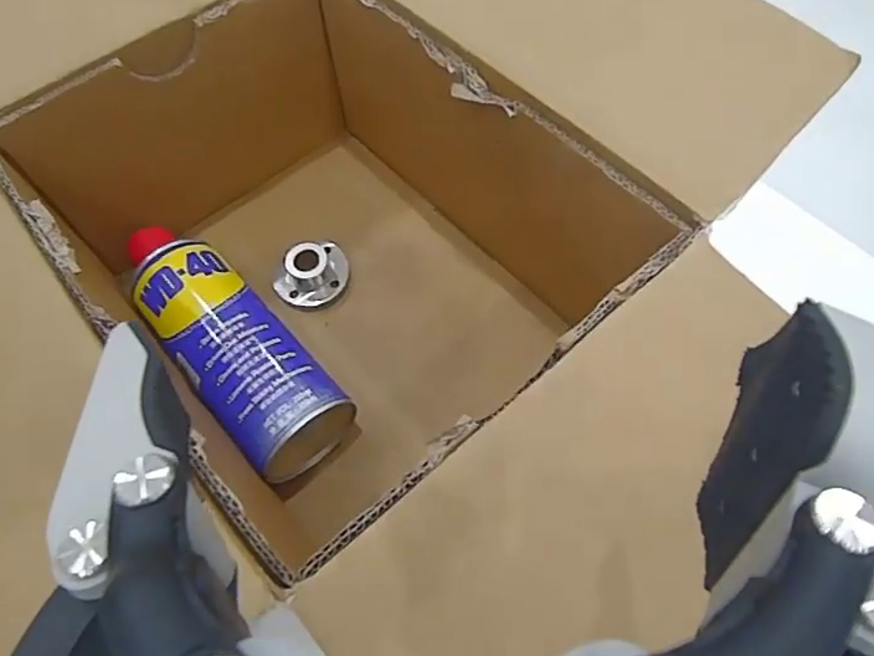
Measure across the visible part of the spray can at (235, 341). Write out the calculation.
Physical span ≈ 6.0 cm
Edges: (188, 381), (272, 312)
Span in the image = √((272 − 188)² + (381 − 312)²) = 109 px
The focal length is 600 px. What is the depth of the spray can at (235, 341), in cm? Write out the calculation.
Distance = focal length × physical span ÷ span in the image = 600 × 6.0 ÷ 109 = 33.0 cm
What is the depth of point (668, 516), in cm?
21.6
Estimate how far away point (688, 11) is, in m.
0.307
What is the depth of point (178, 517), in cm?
8.2
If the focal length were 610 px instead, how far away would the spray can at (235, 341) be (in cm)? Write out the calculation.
Distance = focal length × physical span ÷ span in the image = 610 × 6.0 ÷ 109 = 33.6 cm
